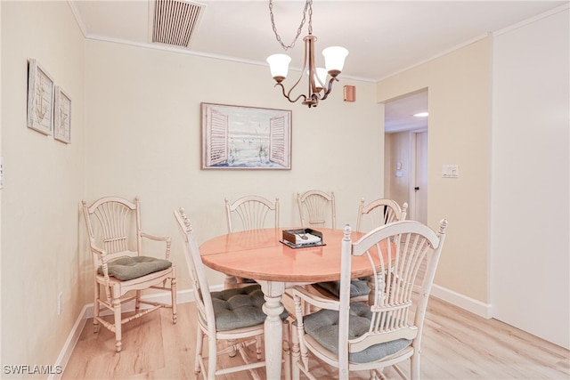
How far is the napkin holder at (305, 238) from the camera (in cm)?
199.1
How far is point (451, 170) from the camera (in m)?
2.98
